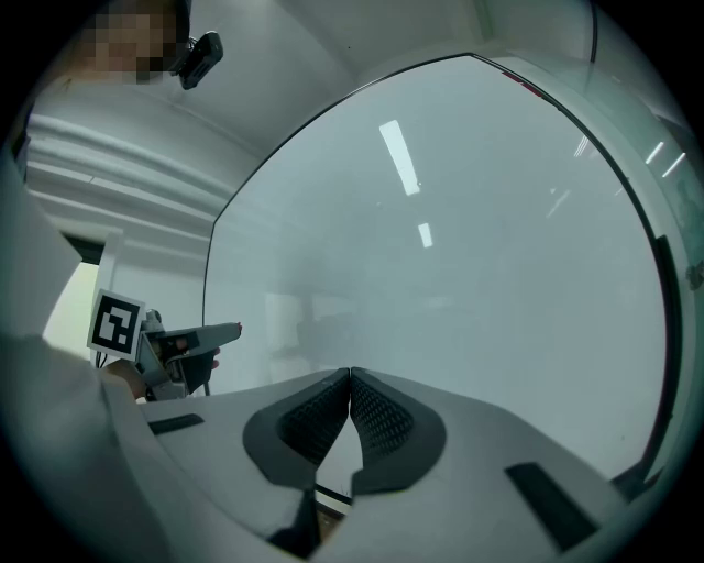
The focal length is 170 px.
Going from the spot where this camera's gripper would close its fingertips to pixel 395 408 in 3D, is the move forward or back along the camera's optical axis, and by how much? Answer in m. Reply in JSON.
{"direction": "back", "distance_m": 0.039}

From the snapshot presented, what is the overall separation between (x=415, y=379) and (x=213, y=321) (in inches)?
25.65

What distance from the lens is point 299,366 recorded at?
0.237m

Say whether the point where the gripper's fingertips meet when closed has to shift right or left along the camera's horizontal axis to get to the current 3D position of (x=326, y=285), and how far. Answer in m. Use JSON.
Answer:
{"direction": "left", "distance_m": 0.030}

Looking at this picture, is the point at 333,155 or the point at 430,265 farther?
the point at 333,155

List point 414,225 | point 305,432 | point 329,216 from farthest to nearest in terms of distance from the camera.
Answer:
point 329,216, point 414,225, point 305,432

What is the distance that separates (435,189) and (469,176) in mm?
45

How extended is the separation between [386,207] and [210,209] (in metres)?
1.362

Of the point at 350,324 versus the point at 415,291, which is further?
the point at 350,324

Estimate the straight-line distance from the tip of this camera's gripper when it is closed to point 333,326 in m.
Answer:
0.111

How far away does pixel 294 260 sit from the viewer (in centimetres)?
27.9

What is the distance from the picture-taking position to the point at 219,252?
1.797 ft

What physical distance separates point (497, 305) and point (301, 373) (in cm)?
26.6

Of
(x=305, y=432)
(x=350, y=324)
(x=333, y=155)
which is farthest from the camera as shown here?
(x=333, y=155)

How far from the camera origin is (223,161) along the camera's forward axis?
3.969 ft

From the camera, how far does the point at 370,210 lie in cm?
21.3

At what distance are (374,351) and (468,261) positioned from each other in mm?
139

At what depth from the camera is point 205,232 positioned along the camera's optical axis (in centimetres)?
111.5

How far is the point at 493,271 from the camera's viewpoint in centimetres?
13.1

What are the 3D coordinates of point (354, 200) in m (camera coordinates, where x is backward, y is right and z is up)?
(-0.230, 0.003, 0.121)

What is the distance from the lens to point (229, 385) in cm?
37.6

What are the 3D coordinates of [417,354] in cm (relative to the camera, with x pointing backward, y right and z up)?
(-15.7, 6.7, -7.4)

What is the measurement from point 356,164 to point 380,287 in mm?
210

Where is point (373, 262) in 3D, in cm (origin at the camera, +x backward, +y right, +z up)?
(-20.0, 2.5, 2.5)

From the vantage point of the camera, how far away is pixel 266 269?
32.3 cm

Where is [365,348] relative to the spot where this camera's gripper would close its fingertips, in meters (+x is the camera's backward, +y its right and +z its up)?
(-0.081, 0.022, -0.024)

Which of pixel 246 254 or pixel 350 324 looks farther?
pixel 246 254
